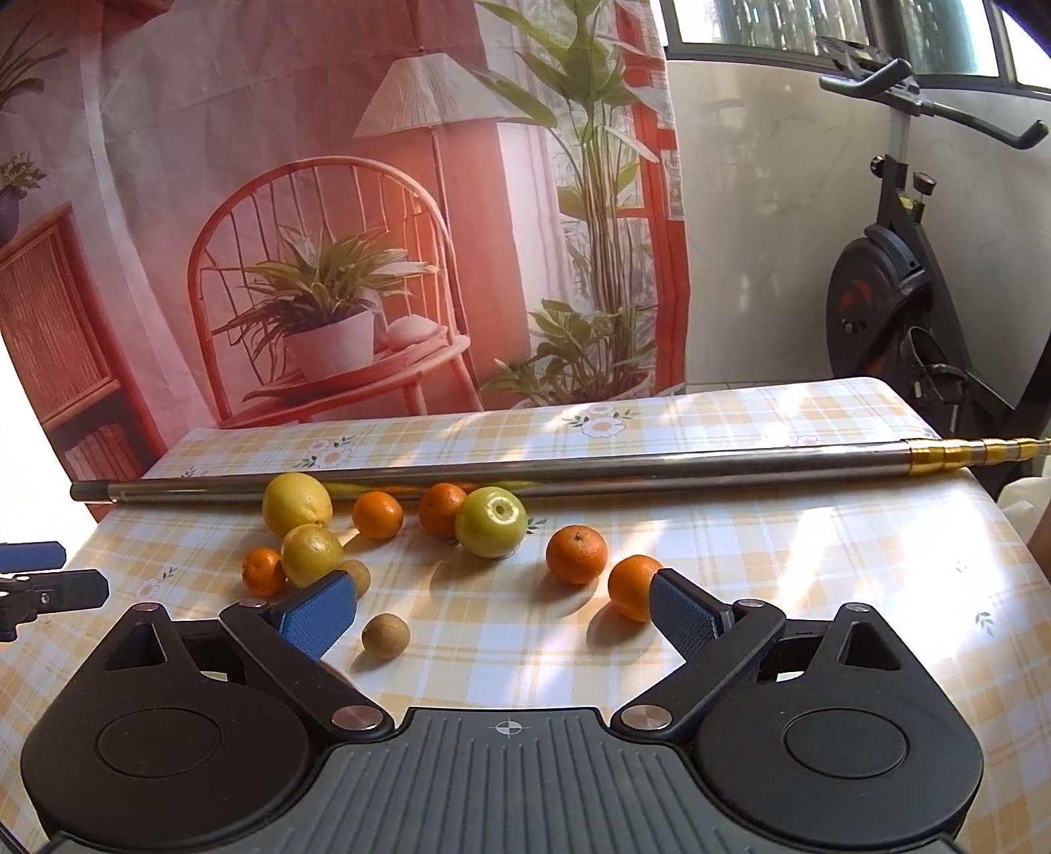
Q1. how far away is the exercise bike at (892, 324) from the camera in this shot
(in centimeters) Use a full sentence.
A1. In this image, the depth of the exercise bike at (892, 324) is roughly 77.5 centimeters.

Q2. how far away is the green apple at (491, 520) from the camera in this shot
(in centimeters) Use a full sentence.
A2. In this image, the depth of the green apple at (491, 520) is roughly 30.7 centimeters.

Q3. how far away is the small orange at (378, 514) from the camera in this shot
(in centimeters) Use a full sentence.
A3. In this image, the depth of the small orange at (378, 514) is roughly 34.9 centimeters.

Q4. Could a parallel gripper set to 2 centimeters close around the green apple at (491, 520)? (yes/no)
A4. No

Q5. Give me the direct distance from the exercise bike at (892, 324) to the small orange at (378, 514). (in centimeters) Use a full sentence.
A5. Measured point to point, the exercise bike at (892, 324) and the small orange at (378, 514) are 107.0 centimeters apart.

